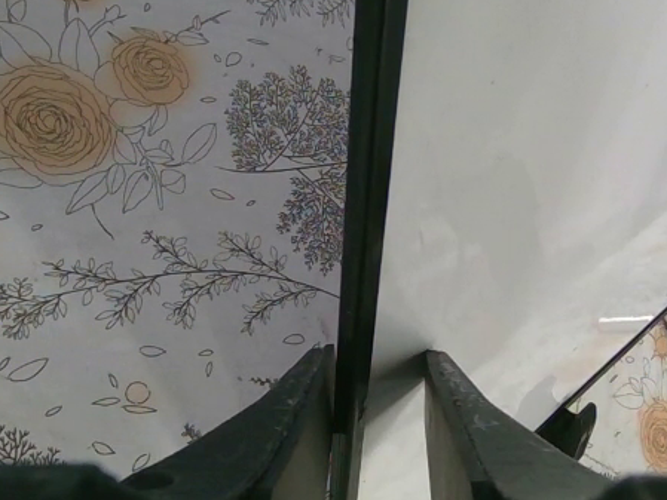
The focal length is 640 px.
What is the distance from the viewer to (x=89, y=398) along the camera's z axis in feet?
0.655

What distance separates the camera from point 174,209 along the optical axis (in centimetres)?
22.9

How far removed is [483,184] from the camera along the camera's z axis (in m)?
0.129

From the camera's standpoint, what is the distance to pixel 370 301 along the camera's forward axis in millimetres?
120

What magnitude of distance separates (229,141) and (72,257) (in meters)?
0.072

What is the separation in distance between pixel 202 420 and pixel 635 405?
0.234m

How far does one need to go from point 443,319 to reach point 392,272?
0.098 feet

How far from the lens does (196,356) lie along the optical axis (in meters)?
0.219

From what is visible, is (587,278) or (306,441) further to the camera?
(587,278)

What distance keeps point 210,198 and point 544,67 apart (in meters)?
0.142

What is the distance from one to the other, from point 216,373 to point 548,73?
14.8 cm

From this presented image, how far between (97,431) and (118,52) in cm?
13.0

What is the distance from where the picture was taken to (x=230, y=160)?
245 millimetres

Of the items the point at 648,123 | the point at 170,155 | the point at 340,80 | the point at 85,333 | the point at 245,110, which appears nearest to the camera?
the point at 648,123

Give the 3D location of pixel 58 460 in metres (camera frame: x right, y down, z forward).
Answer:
(-0.080, 0.062, 0.191)

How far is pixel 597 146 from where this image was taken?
6.30 inches

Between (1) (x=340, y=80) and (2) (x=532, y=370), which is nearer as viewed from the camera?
(2) (x=532, y=370)

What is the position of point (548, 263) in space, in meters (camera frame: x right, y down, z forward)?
(0.060, 0.004, 0.174)

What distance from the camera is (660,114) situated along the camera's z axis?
18.0 centimetres

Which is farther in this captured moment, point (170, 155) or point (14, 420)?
point (170, 155)

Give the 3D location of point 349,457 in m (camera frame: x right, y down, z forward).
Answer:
(0.004, 0.047, 0.143)

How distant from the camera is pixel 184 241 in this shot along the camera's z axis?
0.228m

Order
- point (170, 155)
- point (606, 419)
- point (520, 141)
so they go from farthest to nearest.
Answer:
point (606, 419) > point (170, 155) > point (520, 141)
